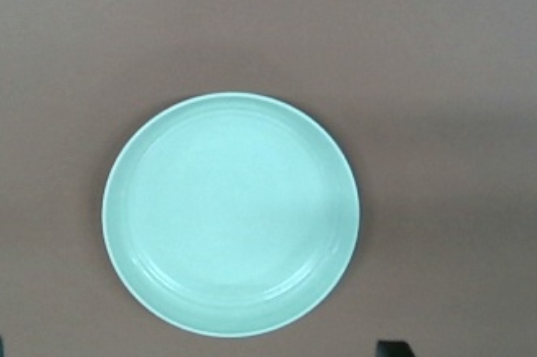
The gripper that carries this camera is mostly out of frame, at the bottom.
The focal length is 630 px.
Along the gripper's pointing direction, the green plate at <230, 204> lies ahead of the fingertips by 34.1 cm.
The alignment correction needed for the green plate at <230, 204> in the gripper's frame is 0.9 cm right and 4.4 cm down.
